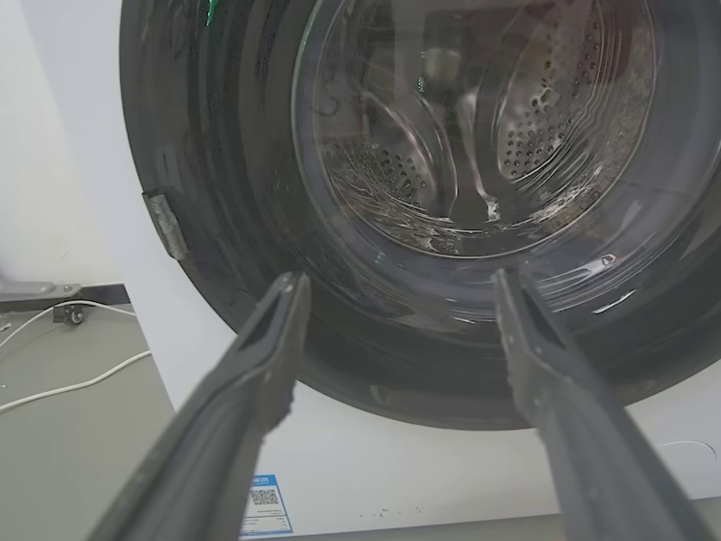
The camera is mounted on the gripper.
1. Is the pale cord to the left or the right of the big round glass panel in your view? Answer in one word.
Left
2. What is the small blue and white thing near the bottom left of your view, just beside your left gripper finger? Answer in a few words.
A label with a QR code
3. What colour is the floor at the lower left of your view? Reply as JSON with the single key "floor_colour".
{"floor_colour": "grey"}
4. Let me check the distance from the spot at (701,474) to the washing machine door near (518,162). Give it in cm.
Approx. 42.8 cm.
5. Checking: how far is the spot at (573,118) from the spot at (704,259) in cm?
Approx. 14.8 cm.
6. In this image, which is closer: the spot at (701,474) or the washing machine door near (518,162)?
The washing machine door near (518,162).
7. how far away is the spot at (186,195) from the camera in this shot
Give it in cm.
Approx. 32.1 cm.
